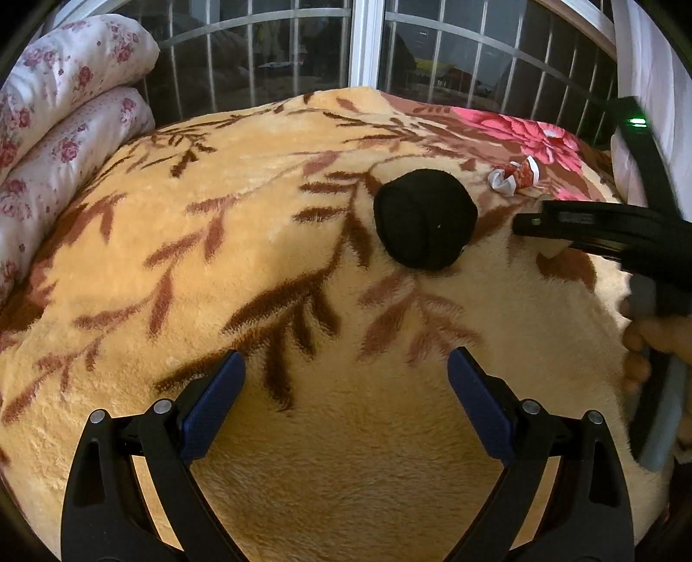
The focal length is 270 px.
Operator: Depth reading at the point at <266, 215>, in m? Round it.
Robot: 0.18
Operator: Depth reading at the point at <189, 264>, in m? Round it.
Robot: 0.15
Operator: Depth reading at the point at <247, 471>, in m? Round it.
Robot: 0.07
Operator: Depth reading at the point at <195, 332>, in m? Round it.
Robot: 0.12
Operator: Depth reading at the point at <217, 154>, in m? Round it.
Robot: 0.26
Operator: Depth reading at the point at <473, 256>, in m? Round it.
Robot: 0.18
